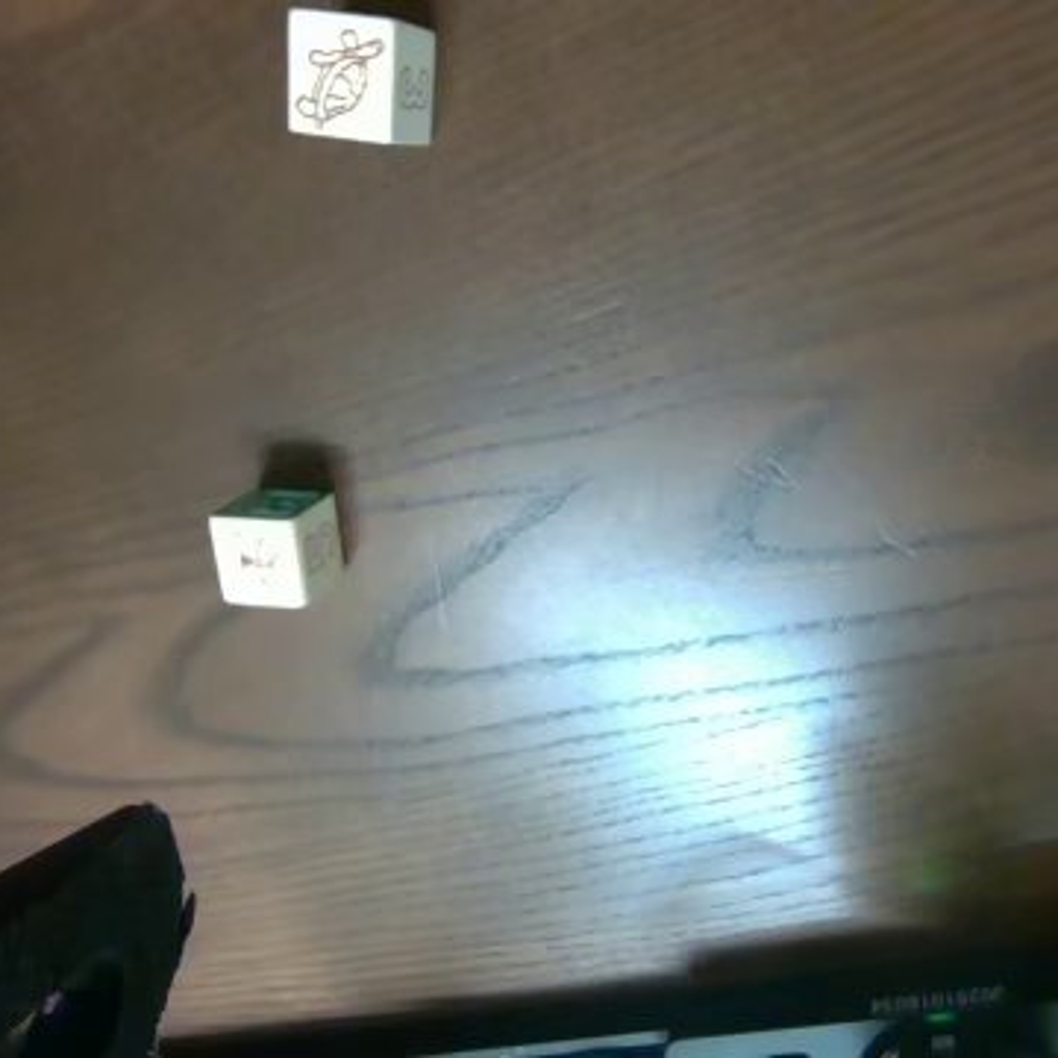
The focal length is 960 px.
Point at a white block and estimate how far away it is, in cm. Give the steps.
Pixel: (362, 60)
Opposite edges: (289, 76), (433, 76)
Span in the image = 433 - 289 = 144 px
Physical span: about 3.8 cm
Depth = focal length * physical span / span in the image = 960 * 3.8 / 144 = 25.3 cm
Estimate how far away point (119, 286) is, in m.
0.312
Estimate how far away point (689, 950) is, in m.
0.364
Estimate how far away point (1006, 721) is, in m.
0.305
